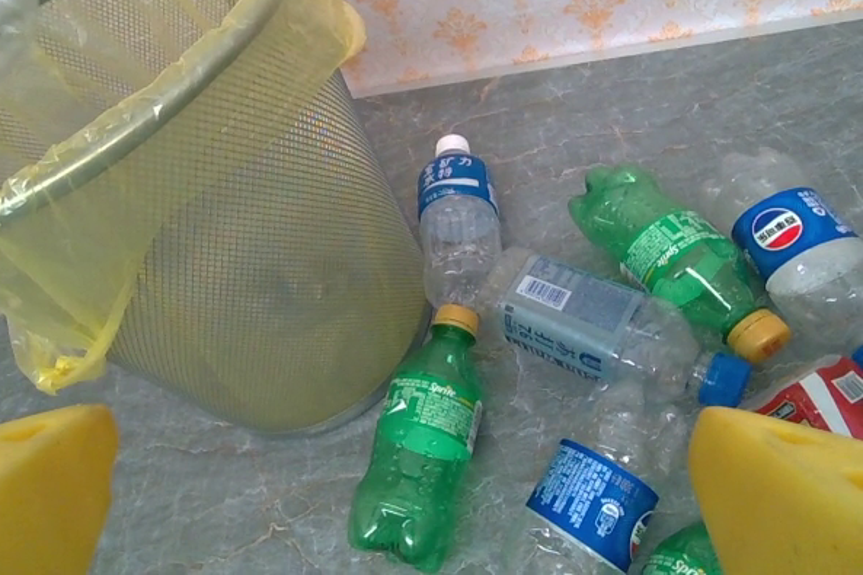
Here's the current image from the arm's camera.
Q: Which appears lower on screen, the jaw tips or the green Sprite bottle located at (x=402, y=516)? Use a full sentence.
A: The green Sprite bottle located at (x=402, y=516) is lower in the camera image.
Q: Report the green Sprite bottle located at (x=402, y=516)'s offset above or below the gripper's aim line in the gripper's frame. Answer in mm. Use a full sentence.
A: The up/down move of the end effector in its own frame that lines it up with the green Sprite bottle located at (x=402, y=516) is 210mm down.
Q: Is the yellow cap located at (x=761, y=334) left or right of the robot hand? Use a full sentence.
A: The yellow cap located at (x=761, y=334) lies to the gripper's right.
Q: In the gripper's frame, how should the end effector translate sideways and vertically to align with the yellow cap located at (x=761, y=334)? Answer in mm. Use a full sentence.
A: The sideways and vertical offset from the gripper's axis to the yellow cap located at (x=761, y=334) is 199mm right and 121mm down.
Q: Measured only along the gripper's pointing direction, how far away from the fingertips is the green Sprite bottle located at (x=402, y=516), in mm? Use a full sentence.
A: Moving straight along its axis, the tool tip reaches the level of the green Sprite bottle located at (x=402, y=516) after 140mm.
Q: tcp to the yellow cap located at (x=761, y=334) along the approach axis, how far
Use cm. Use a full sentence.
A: Along the gripper's pointing direction, the yellow cap located at (x=761, y=334) lies ahead of the fingertips by 18.6cm.
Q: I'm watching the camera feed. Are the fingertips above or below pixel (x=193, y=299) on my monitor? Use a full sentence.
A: The fingertips appear below pixel (x=193, y=299) in the 2D image.
